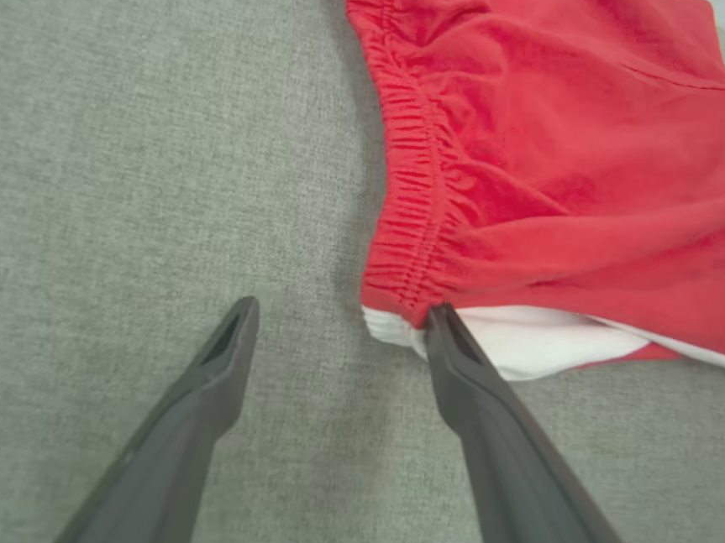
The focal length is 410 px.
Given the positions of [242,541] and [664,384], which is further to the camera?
[664,384]

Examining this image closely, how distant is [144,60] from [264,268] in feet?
0.233

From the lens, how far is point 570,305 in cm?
13.0

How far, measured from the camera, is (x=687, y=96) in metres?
0.194

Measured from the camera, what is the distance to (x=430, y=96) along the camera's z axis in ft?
0.424

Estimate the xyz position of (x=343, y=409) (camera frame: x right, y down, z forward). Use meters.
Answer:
(-0.005, 0.035, 0.104)

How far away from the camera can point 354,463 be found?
10.3cm

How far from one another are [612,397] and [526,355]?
36 millimetres

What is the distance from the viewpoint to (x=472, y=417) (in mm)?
77

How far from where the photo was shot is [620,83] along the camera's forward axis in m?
0.166

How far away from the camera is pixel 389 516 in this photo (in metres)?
0.103

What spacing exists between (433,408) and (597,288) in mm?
69

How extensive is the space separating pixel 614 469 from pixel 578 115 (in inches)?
4.89

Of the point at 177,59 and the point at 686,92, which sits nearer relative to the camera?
the point at 177,59

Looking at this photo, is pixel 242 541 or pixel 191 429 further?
pixel 242 541

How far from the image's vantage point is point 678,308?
14.5cm

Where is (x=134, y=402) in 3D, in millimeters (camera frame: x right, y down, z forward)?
(-52, 30, 90)

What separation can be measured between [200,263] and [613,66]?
172mm

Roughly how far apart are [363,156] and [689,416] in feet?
0.472

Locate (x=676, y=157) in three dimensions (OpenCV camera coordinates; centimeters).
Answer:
(12.7, -4.6, 17.0)

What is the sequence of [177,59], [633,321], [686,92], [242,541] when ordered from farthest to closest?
[686,92] > [633,321] > [177,59] > [242,541]

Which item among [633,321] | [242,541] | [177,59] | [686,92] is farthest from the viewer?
[686,92]

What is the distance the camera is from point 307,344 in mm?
104
